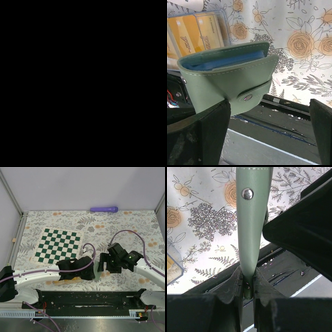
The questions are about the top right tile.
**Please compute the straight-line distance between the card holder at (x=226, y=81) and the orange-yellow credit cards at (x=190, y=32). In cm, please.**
21.3 cm

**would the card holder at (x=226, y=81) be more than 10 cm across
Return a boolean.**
false

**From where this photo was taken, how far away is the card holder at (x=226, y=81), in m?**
0.121 m

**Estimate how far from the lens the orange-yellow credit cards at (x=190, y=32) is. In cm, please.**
27.4 cm

